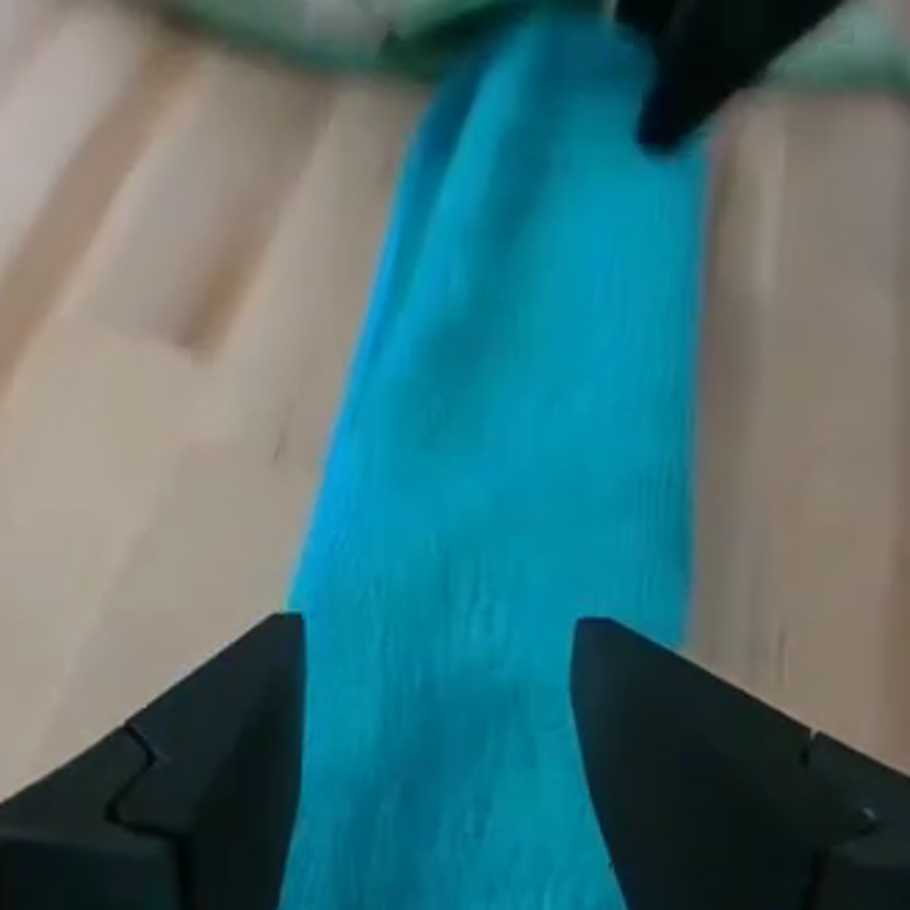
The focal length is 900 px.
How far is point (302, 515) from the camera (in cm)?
19.6
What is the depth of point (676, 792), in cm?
7.7
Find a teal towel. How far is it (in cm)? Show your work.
Pixel: (507, 496)
Endpoints: (319, 499), (689, 521)
Span in pixels = sqrt((689 - 319)^2 + (521 - 499)^2) = 371 px
Real span: about 8.2 cm
Depth = focal length * real span / span in pixels = 900 * 8.2 / 371 = 19.9 cm
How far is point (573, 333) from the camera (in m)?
0.215
